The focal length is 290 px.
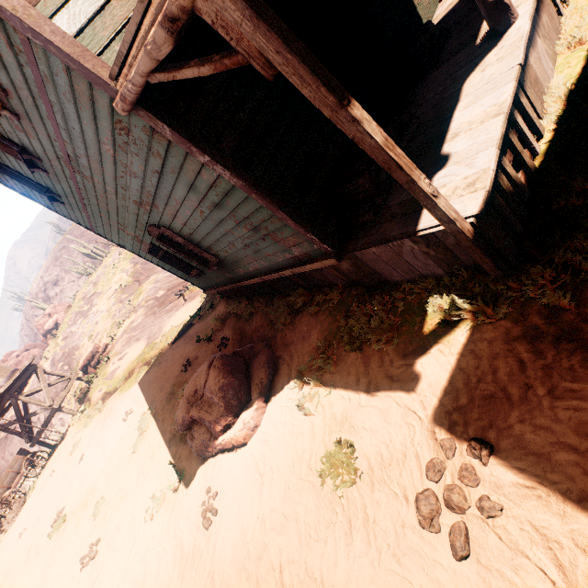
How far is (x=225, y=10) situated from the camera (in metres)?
1.75

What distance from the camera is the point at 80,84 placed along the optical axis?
3143mm

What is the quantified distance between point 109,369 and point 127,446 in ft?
27.5

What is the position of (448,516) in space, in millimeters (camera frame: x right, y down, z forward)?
(1330, 1914, 2525)

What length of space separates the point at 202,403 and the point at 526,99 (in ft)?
24.0

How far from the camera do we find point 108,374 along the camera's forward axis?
16594 mm

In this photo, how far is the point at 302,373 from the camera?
5.37m

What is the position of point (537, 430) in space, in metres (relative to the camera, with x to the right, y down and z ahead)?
(1.91, 1.07, 2.31)

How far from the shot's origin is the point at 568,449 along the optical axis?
2.11 m

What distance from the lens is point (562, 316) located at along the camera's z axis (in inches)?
100

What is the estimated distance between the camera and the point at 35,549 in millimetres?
10008

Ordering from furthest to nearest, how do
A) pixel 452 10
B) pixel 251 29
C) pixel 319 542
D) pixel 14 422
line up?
pixel 14 422
pixel 452 10
pixel 319 542
pixel 251 29

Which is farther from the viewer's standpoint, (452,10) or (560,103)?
(452,10)

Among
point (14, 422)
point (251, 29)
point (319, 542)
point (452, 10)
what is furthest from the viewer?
point (14, 422)

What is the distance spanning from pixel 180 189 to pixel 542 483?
16.9 ft

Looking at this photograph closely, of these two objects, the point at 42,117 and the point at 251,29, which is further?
the point at 42,117

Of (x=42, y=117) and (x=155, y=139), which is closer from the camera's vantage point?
(x=155, y=139)

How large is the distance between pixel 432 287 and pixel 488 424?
5.39ft

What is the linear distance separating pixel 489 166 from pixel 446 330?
1.75 metres

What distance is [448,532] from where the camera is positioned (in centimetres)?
243

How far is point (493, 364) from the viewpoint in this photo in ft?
9.21

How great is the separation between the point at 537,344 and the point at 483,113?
2.51 meters

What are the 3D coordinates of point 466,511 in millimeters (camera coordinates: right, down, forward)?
(1413, 1783, 2412)
